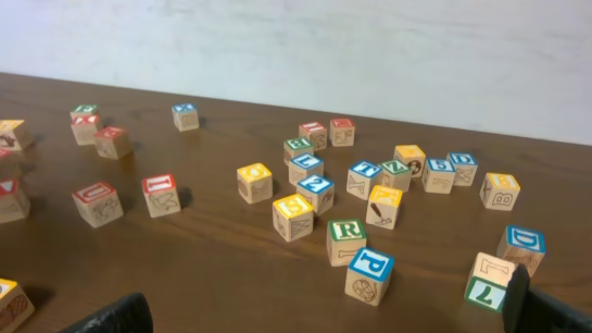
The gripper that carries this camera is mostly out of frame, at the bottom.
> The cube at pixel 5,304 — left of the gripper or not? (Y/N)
Y
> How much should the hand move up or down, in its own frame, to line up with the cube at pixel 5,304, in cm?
You'd move 9.8cm down.
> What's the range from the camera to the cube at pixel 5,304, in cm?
24.2cm or so.
